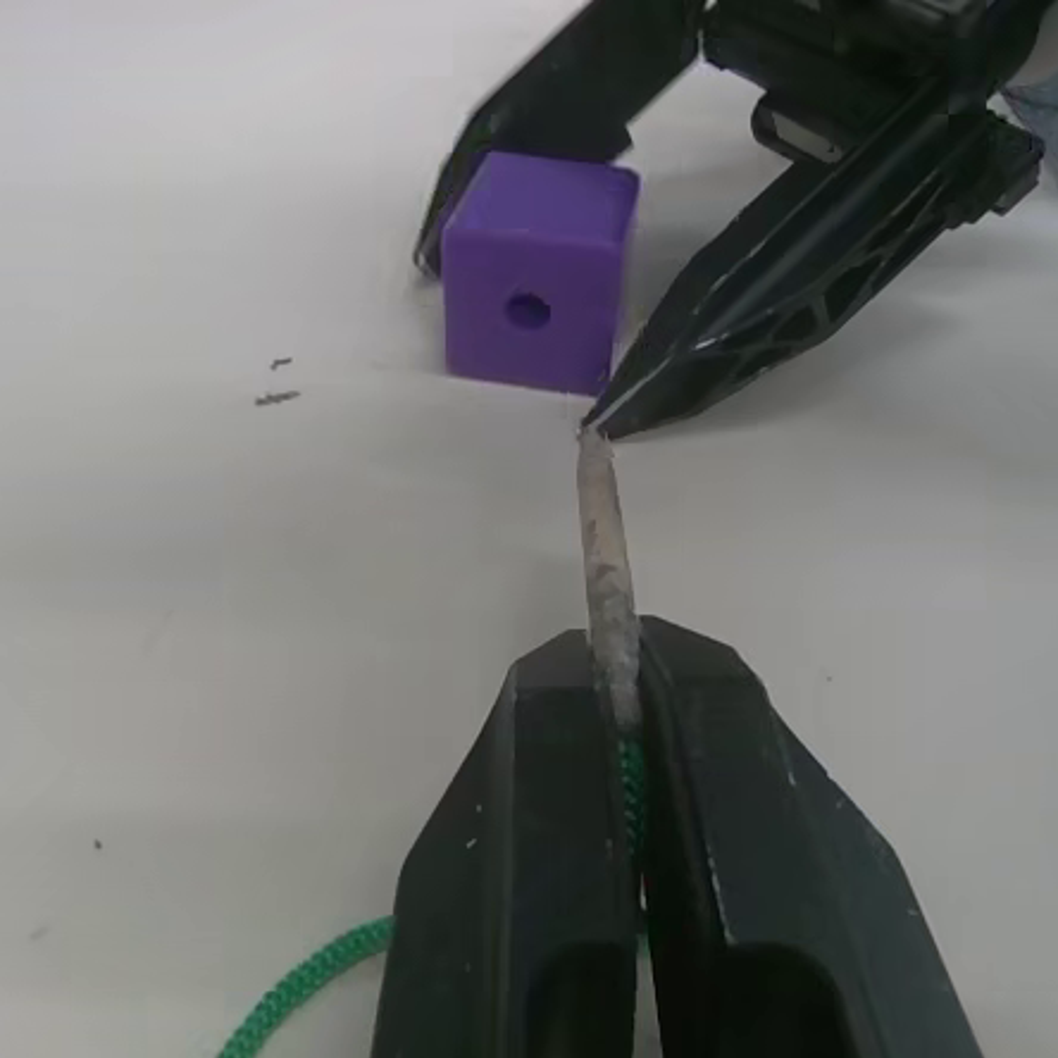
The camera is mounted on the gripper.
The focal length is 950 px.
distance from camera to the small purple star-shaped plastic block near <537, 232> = 14.8 centimetres
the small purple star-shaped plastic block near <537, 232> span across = 3.0 centimetres
